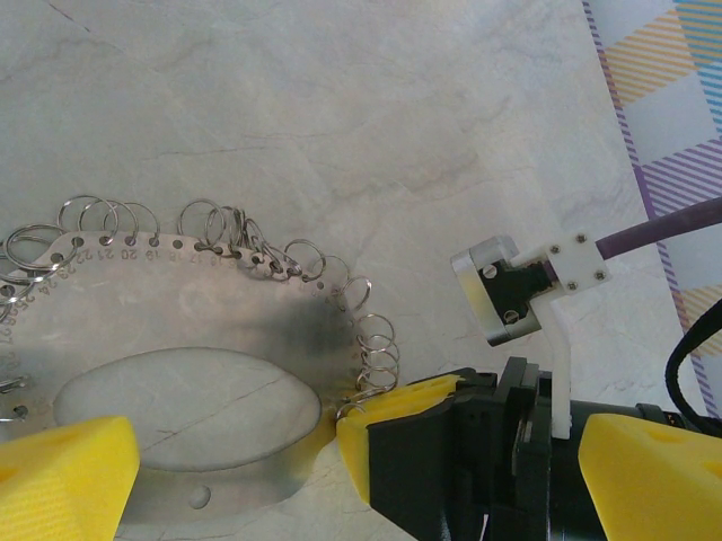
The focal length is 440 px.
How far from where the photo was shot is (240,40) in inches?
9.84

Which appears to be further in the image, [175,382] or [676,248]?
[676,248]

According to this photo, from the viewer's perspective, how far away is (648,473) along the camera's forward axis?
7.4 cm

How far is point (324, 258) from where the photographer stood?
24.9 centimetres

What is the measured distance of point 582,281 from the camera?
0.146m

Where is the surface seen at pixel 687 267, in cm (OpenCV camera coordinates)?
(43.4, -0.6, 57.2)

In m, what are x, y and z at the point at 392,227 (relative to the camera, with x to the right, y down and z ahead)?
(0.024, -0.029, 0.285)

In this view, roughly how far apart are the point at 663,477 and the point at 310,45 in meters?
0.285

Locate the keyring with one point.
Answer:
(169, 303)

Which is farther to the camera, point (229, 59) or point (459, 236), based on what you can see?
point (459, 236)

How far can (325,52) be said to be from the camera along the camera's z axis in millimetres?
286

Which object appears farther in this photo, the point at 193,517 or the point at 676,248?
the point at 676,248

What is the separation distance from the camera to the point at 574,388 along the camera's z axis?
1.190 ft

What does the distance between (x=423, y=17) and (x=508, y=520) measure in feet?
1.181

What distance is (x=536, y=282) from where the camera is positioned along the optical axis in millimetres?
154

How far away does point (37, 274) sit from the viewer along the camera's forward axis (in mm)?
170

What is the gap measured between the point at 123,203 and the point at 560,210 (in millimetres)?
370

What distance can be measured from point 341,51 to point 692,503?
299mm
